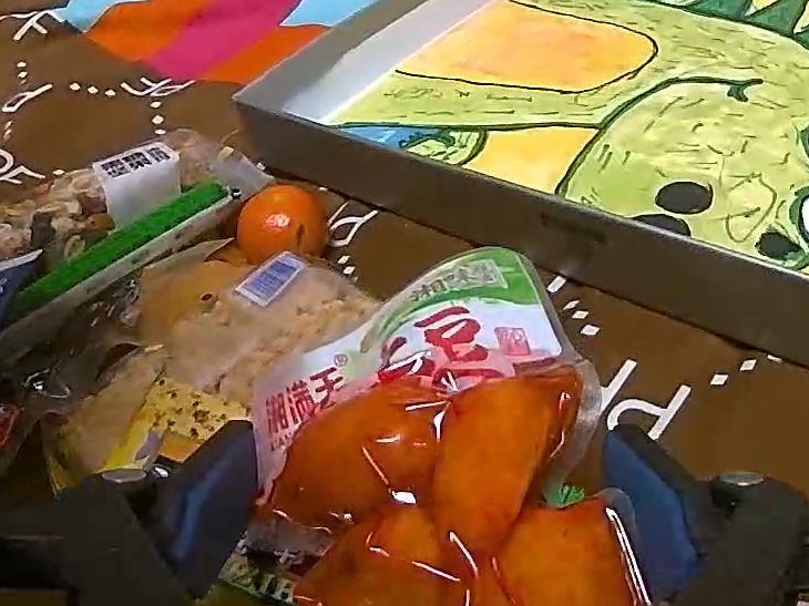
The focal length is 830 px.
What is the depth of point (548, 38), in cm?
40.7
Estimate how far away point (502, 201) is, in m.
0.263
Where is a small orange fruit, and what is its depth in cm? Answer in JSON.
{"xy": [279, 221], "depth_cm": 29.7}
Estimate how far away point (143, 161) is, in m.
0.313
